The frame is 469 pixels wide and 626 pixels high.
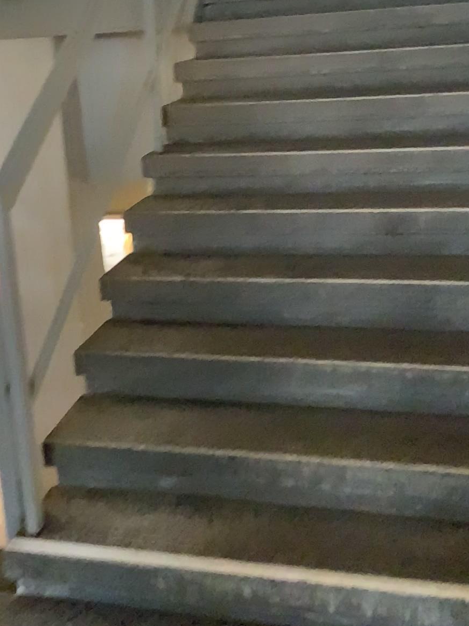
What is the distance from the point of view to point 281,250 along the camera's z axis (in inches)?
117

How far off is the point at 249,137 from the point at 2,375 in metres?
1.63

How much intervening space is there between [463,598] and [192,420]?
879 millimetres

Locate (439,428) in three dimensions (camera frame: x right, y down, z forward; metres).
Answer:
(0.56, 0.31, 2.43)

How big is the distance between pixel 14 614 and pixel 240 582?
23.7 inches

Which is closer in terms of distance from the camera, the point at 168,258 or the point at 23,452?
the point at 23,452

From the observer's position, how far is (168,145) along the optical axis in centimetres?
357

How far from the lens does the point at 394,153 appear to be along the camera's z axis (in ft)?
10.8

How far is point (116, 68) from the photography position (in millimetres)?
4274

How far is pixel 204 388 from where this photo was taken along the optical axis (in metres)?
2.66

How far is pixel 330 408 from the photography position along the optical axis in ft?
8.36

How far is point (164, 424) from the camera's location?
255 cm

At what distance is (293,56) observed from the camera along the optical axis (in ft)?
12.2

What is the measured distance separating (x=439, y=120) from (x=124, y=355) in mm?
1587

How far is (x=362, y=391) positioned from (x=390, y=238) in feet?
2.05

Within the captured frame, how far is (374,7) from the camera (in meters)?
3.82

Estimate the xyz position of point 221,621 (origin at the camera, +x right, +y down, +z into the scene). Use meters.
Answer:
(-0.04, 0.78, 2.23)

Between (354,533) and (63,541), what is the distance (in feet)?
2.52

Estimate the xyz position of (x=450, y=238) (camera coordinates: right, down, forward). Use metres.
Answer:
(0.72, -0.25, 2.89)
